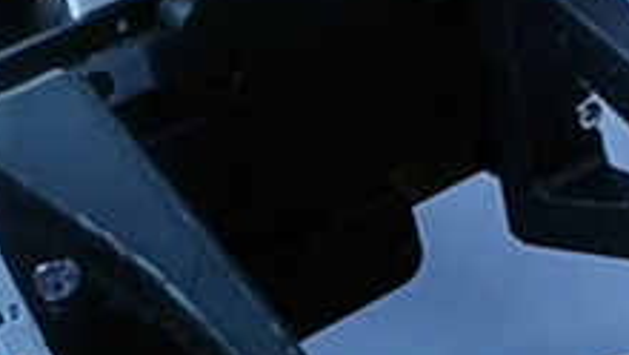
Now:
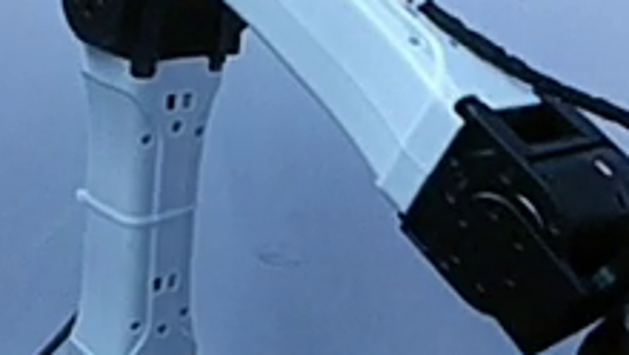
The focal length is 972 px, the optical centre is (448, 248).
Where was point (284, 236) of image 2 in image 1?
hidden
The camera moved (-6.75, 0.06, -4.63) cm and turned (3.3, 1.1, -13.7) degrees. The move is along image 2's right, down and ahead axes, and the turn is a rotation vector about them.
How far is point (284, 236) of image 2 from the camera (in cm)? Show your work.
Match in image 1: hidden, so can't triangulate
Estimated depth ≈ 78.1 cm
